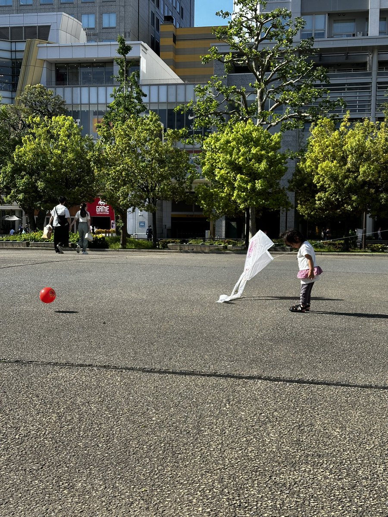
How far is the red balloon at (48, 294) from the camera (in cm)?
778.1
